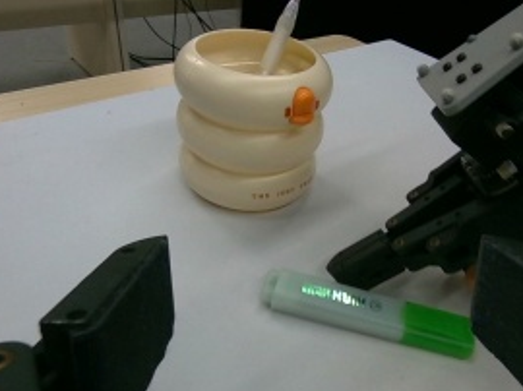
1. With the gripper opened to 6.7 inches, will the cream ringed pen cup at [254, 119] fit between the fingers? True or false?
True.
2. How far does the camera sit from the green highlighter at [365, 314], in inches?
About 9.2 inches.
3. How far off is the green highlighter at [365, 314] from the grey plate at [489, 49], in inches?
About 5.7 inches.
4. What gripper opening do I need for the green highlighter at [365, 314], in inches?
About 0.9 inches.
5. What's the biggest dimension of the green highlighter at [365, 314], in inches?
About 4.8 inches.
